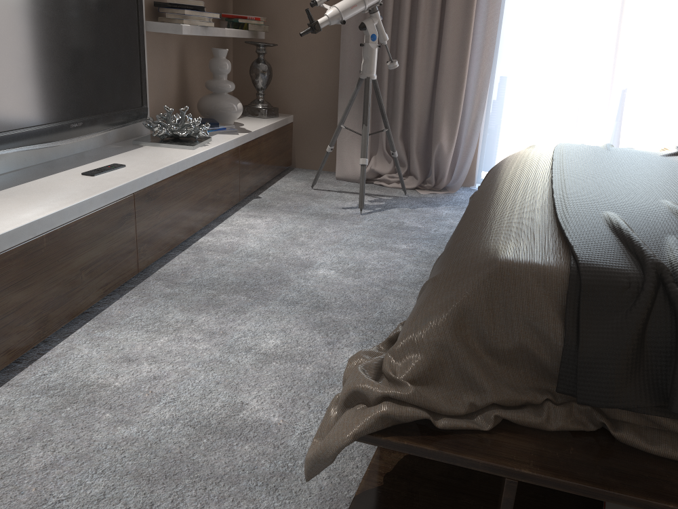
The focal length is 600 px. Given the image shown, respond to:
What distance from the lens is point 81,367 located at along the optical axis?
1779 millimetres

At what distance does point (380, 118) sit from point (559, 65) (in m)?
1.26

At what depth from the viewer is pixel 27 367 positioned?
177 centimetres

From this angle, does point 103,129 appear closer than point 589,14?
Yes

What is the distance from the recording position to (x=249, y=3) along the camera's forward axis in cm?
419

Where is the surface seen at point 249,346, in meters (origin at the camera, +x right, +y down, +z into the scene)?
(-0.28, 0.29, 1.93)

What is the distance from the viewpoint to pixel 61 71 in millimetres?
2237

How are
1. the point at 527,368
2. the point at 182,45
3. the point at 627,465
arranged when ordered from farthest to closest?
the point at 182,45 > the point at 527,368 > the point at 627,465

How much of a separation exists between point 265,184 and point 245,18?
1081 mm

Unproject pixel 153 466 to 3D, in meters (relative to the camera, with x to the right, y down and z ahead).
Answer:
(-0.41, 0.48, 1.40)

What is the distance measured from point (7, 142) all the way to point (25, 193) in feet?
0.56

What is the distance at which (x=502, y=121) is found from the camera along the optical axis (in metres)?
4.04

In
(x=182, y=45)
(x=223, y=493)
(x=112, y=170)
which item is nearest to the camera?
(x=223, y=493)

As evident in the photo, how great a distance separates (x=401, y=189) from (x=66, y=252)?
8.36 ft

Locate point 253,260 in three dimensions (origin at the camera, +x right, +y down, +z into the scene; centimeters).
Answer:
(-37, 3, 264)

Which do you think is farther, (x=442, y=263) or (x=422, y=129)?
(x=422, y=129)

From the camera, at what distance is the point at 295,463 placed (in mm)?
1419

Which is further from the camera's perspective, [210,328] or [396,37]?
[396,37]

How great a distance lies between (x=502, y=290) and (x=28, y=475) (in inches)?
42.6

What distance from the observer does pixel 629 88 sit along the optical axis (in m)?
3.88

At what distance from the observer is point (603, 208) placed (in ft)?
4.47

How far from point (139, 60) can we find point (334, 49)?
5.81ft

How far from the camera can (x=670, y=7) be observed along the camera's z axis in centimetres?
365
